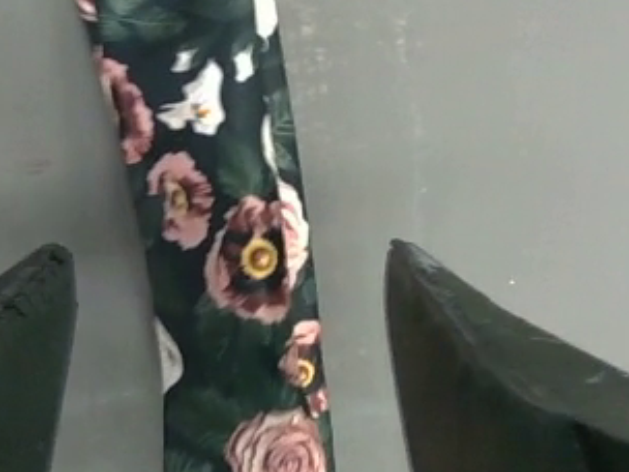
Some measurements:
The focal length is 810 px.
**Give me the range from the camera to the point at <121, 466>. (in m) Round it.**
Approx. 0.19 m.

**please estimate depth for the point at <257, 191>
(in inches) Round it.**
Approx. 6 in.

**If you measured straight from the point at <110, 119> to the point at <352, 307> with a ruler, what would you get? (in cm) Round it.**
Approx. 7 cm.

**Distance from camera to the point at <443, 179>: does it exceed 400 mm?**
No.

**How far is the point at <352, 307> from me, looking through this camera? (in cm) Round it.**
Approx. 19 cm.

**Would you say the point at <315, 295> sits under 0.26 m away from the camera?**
Yes.

